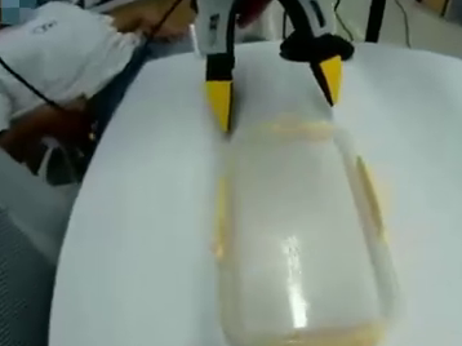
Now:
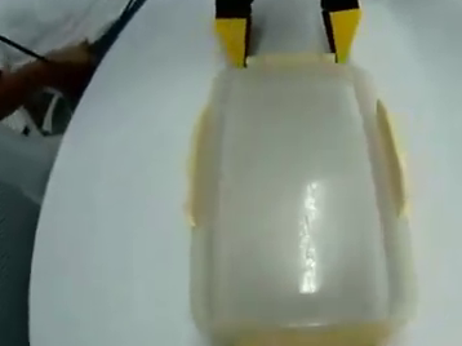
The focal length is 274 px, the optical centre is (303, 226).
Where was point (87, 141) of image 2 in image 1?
[101, 192]
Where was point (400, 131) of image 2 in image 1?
[376, 176]
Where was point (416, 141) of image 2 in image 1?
[389, 183]
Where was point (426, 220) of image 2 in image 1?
[404, 245]
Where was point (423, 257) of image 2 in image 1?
[406, 275]
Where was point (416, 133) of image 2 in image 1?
[389, 176]
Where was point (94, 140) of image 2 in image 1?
[109, 191]
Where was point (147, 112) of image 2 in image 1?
[159, 169]
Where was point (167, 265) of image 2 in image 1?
[188, 298]
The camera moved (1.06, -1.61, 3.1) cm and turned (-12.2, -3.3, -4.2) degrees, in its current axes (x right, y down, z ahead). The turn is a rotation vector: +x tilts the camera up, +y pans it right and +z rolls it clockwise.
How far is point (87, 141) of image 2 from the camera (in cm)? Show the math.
In image 1: (101, 192)
Lens distortion: too large to triangulate
Depth ≈ 16.7 cm
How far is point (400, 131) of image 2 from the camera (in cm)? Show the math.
In image 1: (376, 176)
Lens distortion: too large to triangulate
Depth ≈ 16.8 cm
